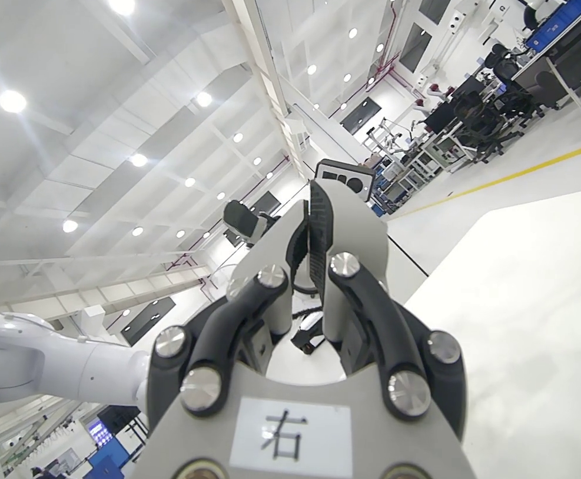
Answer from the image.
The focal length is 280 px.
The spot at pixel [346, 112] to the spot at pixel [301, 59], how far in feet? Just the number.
6.8
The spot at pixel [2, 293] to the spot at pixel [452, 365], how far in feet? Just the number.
20.3
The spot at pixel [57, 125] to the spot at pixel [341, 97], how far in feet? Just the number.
18.7
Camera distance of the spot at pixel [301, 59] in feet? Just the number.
15.6
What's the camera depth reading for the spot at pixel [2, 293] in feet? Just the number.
13.8
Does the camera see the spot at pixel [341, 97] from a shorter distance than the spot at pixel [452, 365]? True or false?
False
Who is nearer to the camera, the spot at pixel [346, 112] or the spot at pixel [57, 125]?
spot at pixel [57, 125]
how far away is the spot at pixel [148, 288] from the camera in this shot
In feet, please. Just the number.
20.7
